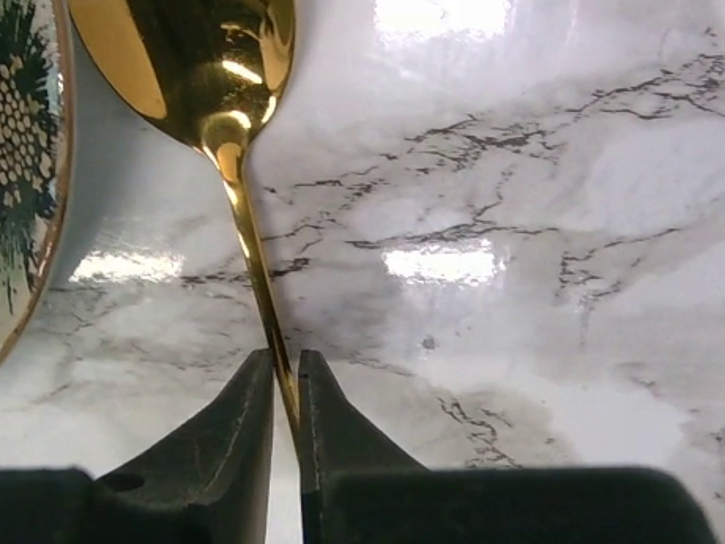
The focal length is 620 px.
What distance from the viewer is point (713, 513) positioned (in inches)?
1.32

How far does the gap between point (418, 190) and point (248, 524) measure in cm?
7.8

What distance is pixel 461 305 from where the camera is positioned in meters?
0.153

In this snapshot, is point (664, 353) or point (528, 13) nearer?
point (528, 13)

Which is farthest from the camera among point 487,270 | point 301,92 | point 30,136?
point 487,270

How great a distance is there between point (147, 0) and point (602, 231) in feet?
0.358

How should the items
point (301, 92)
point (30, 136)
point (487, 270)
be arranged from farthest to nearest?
point (487, 270)
point (301, 92)
point (30, 136)

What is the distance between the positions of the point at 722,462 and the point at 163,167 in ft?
0.566

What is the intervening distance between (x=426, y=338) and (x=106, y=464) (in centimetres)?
9.5

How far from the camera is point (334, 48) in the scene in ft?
0.412

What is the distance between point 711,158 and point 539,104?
0.137ft

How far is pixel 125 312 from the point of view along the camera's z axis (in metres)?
0.147

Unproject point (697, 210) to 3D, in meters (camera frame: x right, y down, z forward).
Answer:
(0.076, -0.014, 0.148)

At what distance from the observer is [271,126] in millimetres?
131

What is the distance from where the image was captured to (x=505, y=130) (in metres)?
0.136

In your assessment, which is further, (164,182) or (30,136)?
(164,182)

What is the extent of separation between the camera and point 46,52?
0.325ft

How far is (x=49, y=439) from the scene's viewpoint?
161 millimetres

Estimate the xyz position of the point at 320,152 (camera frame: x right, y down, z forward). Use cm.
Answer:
(-0.9, -2.6, 13.4)

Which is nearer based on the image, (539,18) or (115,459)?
(539,18)

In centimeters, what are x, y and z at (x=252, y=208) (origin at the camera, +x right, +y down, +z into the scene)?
(-2.5, -1.4, 13.8)

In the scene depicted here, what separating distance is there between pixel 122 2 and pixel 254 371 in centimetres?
7.4

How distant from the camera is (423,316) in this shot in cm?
15.4
